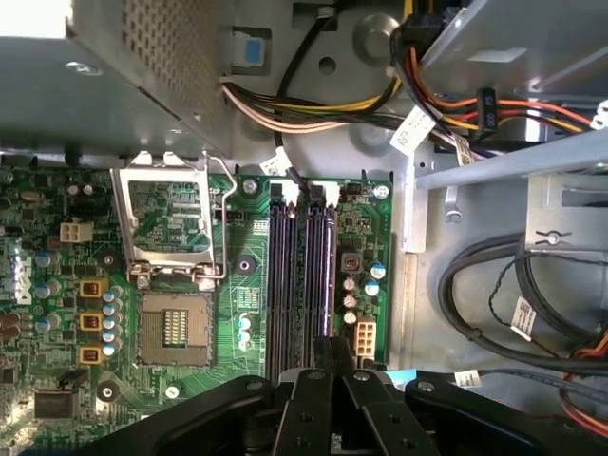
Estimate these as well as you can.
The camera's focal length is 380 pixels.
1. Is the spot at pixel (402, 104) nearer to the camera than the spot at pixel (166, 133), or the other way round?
spot at pixel (166, 133)
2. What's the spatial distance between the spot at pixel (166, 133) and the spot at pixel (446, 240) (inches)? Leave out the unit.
6.5
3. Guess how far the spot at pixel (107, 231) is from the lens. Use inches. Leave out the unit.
8.0
